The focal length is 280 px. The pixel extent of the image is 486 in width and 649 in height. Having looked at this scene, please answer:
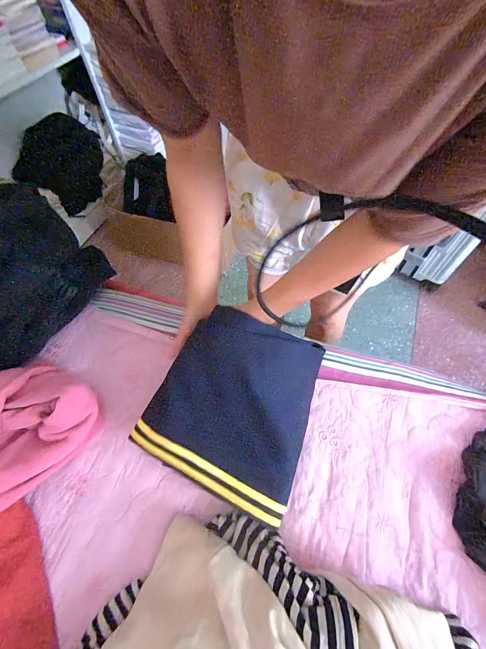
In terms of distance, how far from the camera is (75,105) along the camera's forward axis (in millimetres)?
1354

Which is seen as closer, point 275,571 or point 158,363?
point 275,571

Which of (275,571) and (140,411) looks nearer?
(275,571)

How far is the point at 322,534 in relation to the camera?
430mm

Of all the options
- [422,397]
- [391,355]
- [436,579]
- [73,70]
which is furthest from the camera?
[73,70]

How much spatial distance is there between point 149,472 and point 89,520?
0.349ft

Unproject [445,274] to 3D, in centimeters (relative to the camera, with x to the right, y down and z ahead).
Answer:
(78.0, -19.2, 109.6)

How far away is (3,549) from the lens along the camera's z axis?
1.344 feet

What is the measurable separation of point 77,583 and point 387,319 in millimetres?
1192

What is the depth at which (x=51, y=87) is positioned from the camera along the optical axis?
4.202 feet

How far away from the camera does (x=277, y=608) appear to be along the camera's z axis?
0.327 meters

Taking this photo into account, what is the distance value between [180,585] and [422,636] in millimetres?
282

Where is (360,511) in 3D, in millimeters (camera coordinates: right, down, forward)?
(183, 290, 442)

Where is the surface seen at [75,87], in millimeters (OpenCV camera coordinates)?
(-790, -1119, 1346)

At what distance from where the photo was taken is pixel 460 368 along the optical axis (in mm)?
1048

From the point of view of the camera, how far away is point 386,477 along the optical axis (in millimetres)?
464

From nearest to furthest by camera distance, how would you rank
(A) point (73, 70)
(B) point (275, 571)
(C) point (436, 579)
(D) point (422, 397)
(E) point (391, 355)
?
(B) point (275, 571)
(C) point (436, 579)
(D) point (422, 397)
(E) point (391, 355)
(A) point (73, 70)

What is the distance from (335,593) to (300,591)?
4.2cm

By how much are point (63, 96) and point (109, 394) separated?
153.3cm

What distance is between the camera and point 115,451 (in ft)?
1.636

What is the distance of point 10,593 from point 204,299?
0.493 metres

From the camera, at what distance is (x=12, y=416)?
1.475ft

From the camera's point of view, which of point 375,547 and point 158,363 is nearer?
point 375,547
